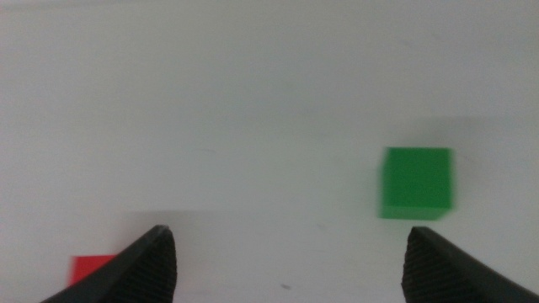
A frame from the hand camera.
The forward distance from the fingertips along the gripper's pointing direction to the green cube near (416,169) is 0.181 m.
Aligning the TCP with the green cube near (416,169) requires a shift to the right.
